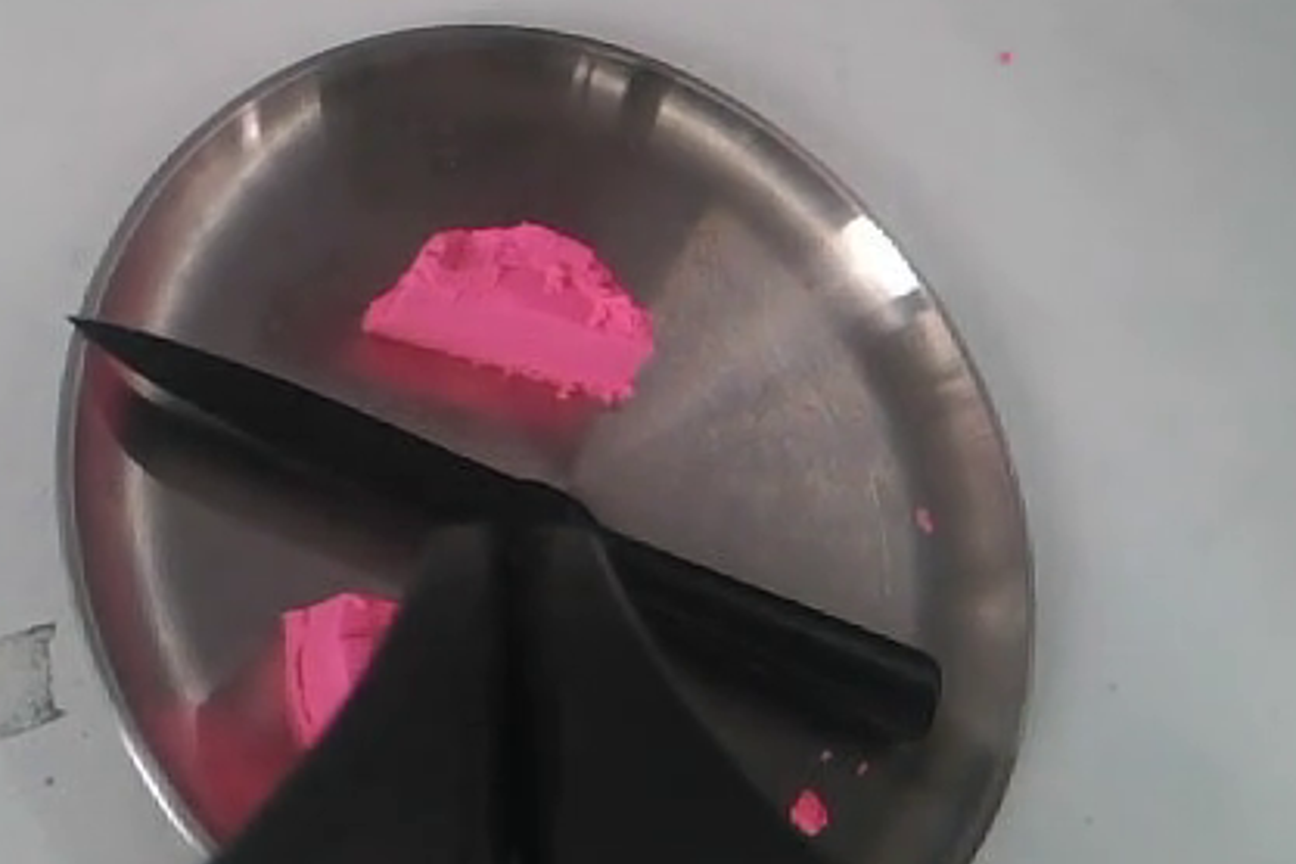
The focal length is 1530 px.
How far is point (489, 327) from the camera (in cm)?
38.6
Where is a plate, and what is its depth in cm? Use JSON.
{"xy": [803, 442], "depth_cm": 42.4}
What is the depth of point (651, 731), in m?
0.085
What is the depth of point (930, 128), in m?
0.503
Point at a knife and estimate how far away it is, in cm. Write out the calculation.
Position in the image: (853, 682)
Opposite edges: (87, 340), (932, 717)
Size in pixels = √((932 − 87)² + (717 − 340)²) = 925 px
Physical size ≈ 22.9 cm
Distance from the camera = focal length × physical size / size in pixels = 1530 × 22.9 / 925 = 37.9 cm
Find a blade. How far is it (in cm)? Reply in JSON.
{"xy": [321, 433], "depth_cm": 37.1}
